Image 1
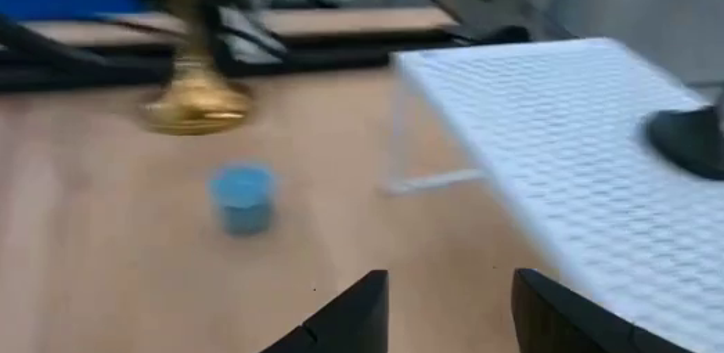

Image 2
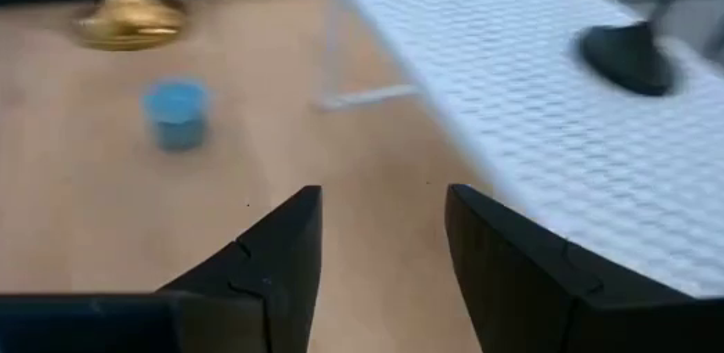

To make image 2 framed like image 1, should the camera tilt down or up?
Up.
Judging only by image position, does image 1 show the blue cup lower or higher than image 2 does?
Lower.
